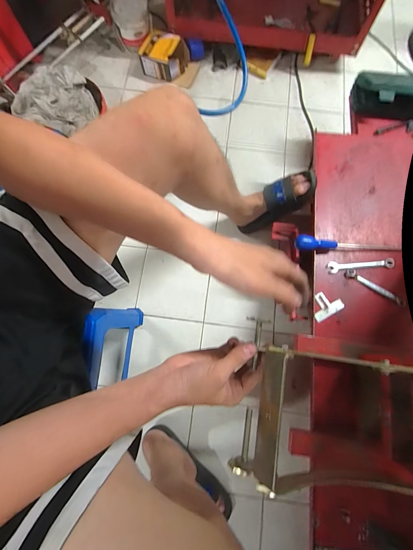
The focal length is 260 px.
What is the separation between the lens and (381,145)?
65.3 cm

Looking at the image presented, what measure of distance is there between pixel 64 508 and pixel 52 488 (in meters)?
0.028

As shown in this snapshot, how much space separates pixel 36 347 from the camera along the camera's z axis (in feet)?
1.191

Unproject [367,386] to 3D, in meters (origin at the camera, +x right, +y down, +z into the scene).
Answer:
(0.317, 0.220, 0.510)

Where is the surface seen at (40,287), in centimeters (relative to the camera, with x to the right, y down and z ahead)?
(-23.1, 1.7, 36.0)

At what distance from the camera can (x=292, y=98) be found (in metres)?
0.915

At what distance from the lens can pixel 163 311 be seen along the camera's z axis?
0.746 metres

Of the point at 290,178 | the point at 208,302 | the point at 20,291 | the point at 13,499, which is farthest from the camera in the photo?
the point at 208,302

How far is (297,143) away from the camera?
0.857 m

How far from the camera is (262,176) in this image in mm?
838

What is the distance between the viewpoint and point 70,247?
338mm

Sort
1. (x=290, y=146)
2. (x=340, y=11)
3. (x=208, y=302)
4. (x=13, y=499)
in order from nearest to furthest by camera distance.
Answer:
(x=13, y=499), (x=208, y=302), (x=290, y=146), (x=340, y=11)

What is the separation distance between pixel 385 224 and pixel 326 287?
0.208 m

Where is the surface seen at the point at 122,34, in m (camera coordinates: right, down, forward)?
(-0.293, -0.836, 0.899)

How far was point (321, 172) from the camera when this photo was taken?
0.653 meters

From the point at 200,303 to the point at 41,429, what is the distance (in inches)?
19.75

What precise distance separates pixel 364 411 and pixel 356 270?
0.932ft

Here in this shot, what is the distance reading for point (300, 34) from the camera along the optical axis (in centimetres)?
84.2

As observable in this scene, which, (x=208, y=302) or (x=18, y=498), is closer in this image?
(x=18, y=498)

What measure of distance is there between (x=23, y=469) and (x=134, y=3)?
1268 millimetres

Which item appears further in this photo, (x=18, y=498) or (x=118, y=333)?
(x=118, y=333)

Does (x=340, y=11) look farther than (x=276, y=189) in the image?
Yes

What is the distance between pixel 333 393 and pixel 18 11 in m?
1.316
